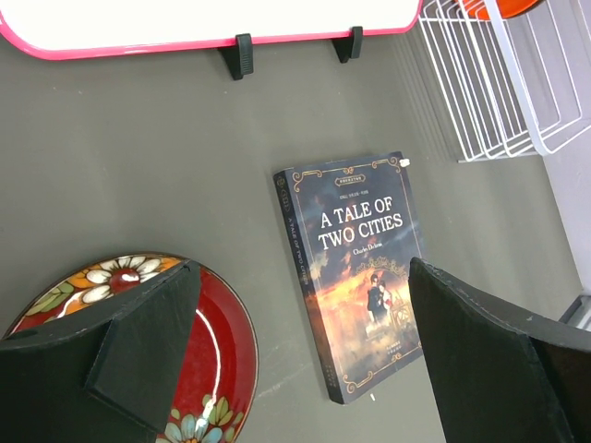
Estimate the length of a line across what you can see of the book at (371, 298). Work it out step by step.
Actual size ≈ 20.7 cm
Edge pixels: (338, 161), (389, 374)
Apparent size = √((389 − 338)² + (374 − 161)²) = 219 px
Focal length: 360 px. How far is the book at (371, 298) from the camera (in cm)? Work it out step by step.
Distance = focal length × actual size / apparent size = 360 × 20.7 / 219 = 34.0 cm
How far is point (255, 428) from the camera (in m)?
0.279
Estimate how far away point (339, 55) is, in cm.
39.4
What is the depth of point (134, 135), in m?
0.262
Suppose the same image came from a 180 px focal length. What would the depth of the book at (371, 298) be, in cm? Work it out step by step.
Distance = focal length × actual size / apparent size = 180 × 20.7 / 219 = 17.0 cm
